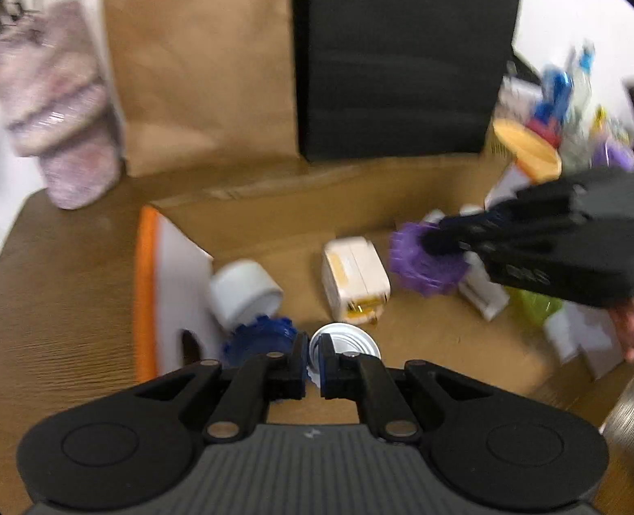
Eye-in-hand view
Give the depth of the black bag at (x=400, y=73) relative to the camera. 27.3 cm.
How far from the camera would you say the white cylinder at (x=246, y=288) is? 17.3 cm.
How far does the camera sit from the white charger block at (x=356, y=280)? 18.4 cm.
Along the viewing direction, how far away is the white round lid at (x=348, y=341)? 16.1 cm.
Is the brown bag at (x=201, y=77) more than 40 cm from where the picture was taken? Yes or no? No.
